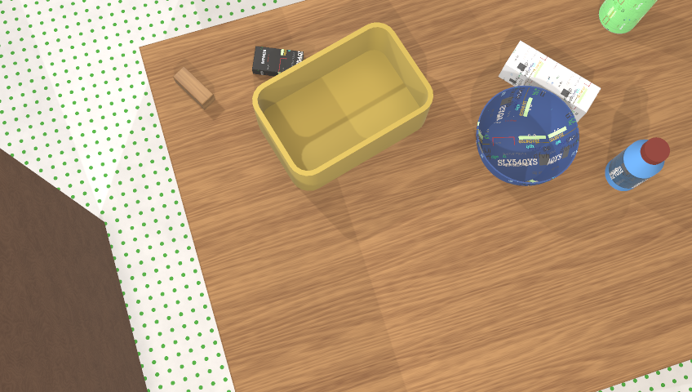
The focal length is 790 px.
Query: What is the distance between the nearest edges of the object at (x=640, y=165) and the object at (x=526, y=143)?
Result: 56 millimetres
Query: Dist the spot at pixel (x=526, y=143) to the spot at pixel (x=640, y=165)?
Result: 151 millimetres
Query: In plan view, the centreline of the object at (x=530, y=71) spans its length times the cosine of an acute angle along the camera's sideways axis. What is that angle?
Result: 33°
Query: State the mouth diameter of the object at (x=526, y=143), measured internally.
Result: 124 millimetres
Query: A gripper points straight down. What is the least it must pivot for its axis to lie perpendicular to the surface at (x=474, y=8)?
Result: 0°
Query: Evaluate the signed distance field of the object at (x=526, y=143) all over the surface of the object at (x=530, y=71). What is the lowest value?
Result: 14 millimetres
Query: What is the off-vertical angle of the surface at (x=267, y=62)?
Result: 90°
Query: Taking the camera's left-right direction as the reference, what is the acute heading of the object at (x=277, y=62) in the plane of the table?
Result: 7°
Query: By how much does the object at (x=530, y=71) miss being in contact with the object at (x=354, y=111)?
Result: 111 millimetres
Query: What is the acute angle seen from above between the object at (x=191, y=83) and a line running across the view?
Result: 44°
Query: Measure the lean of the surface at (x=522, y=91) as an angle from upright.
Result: 8°
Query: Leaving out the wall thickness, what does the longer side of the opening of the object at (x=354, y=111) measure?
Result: 189 millimetres
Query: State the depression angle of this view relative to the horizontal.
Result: 77°
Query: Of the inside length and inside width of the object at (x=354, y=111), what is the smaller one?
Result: 121 millimetres
